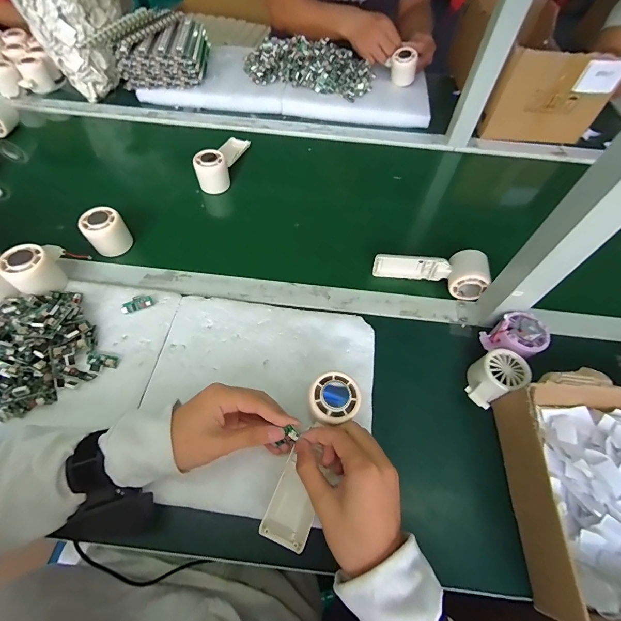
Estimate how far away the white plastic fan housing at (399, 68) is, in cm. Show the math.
Edges: (403, 45), (403, 87)
True size ≈ 9.7 cm
Apparent size = 87 − 45 = 42 px
Focal length ≈ 320 px
Depth = focal length × true size ÷ apparent size = 320 × 9.7 ÷ 42 = 73.9 cm
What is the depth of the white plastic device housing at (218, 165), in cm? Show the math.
Edges: (233, 137), (205, 193)
True size ≈ 11.8 cm
Apparent size = √((233 − 205)² + (193 − 137)²) = 63 px
Depth = focal length × true size ÷ apparent size = 320 × 11.8 ÷ 63 = 59.9 cm
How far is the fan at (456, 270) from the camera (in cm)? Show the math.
Edges: (372, 275), (490, 275)
True size ≈ 17.7 cm
Apparent size = 490 − 372 = 118 px
Depth = focal length × true size ÷ apparent size = 320 × 17.7 ÷ 118 = 48.0 cm
